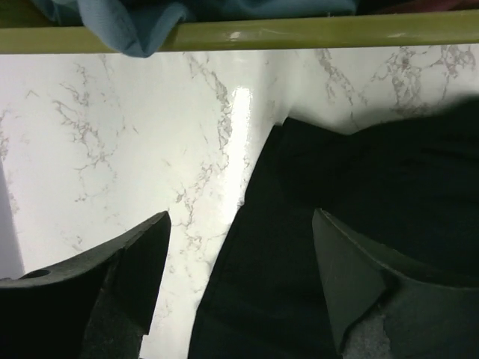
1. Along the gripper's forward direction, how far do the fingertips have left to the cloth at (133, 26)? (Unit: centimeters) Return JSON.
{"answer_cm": 1.2}
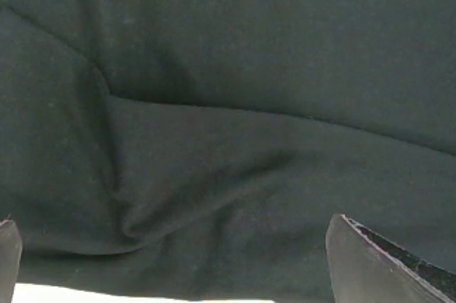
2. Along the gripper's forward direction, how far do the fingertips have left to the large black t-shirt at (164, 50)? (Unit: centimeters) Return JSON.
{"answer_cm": 17.1}
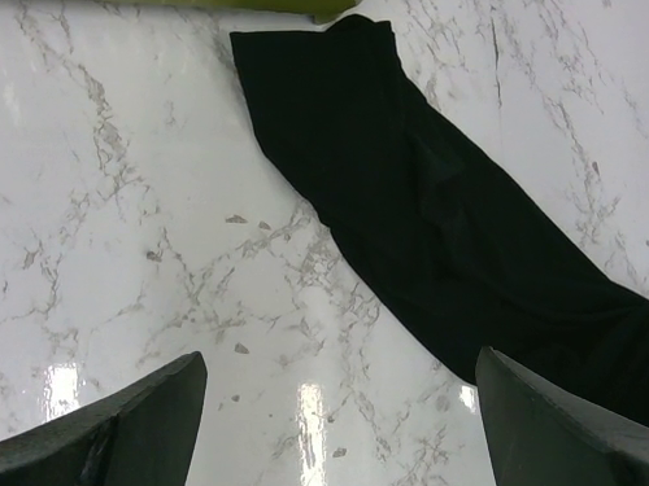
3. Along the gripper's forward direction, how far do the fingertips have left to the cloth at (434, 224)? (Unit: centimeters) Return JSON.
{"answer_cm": 19.1}
